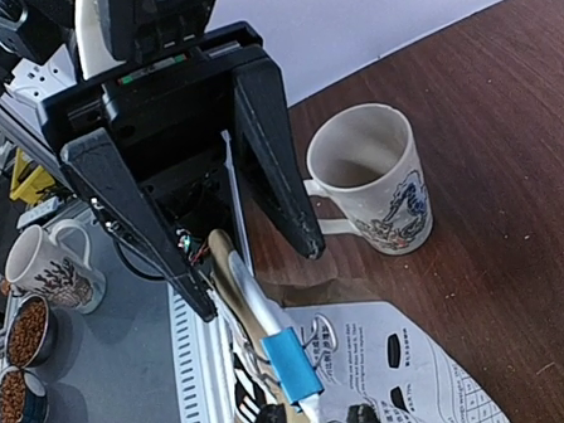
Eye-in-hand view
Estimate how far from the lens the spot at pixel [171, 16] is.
~0.130 m
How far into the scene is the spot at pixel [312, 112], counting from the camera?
~0.616 m
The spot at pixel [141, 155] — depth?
~0.185 m
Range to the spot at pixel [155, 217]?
~0.147 m
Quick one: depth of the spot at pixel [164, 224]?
~0.148 m
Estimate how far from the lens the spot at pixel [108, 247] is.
~0.671 m
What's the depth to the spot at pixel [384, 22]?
~0.619 m
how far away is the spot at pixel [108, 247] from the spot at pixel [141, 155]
~0.542 m
